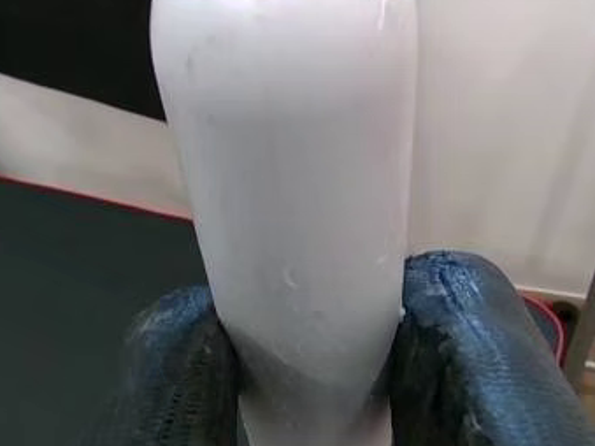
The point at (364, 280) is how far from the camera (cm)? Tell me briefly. About 7.6 centimetres.
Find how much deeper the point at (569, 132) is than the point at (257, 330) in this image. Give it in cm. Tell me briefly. by 76.6 centimetres
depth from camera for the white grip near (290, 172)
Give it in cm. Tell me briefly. Maybe 6.8 centimetres.
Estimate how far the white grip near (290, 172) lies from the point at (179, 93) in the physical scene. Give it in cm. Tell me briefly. approx 1.4 centimetres
